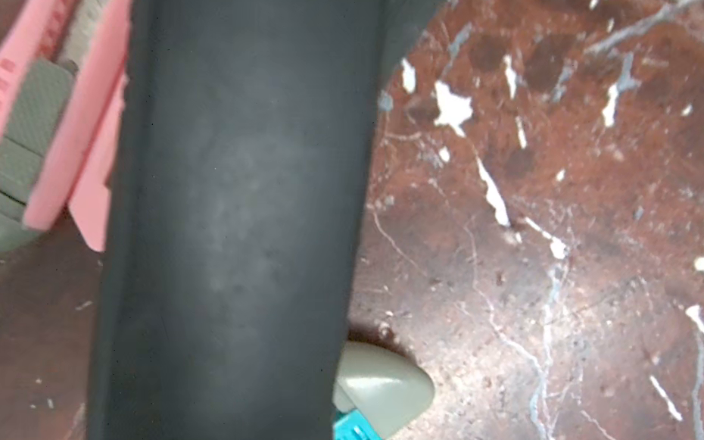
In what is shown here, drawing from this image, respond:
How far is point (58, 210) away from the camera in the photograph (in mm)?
127

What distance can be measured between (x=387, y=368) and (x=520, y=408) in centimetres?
4.6

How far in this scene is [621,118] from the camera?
159 millimetres

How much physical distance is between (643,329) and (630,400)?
0.020 m

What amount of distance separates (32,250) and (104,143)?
0.041 meters

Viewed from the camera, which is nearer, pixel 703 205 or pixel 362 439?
pixel 362 439

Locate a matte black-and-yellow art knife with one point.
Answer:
(229, 187)

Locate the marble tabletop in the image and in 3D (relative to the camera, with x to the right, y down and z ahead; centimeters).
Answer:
[607, 358], at (6.9, 3.8, 16.4)

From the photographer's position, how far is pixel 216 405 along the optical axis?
0.197ft

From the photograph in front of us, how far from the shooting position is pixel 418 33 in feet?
0.439

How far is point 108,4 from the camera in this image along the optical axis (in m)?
0.125

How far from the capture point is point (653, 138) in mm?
161

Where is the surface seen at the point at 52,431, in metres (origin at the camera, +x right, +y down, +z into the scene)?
(-0.093, 0.062, 0.139)

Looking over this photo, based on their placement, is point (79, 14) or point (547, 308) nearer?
point (79, 14)

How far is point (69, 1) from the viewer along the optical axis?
0.406 ft

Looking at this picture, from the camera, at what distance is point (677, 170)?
16.3 cm

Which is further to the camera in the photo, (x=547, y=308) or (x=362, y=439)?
(x=547, y=308)

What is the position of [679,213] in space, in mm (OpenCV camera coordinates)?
(85, 0, 164)

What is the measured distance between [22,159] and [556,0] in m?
0.145
